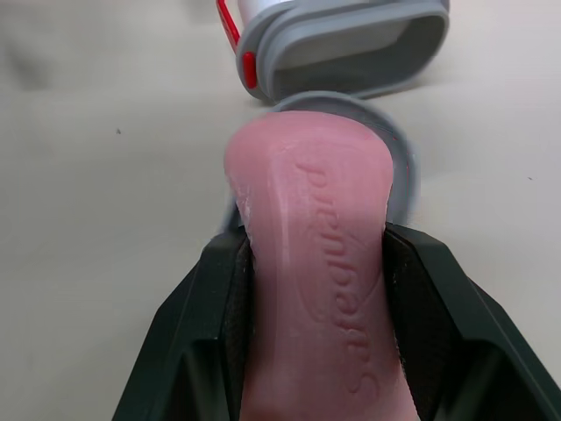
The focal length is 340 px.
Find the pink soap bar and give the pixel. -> [306, 175]
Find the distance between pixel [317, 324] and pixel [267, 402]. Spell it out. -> Nineteen millimetres
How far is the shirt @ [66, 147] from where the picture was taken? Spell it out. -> Shirt not found
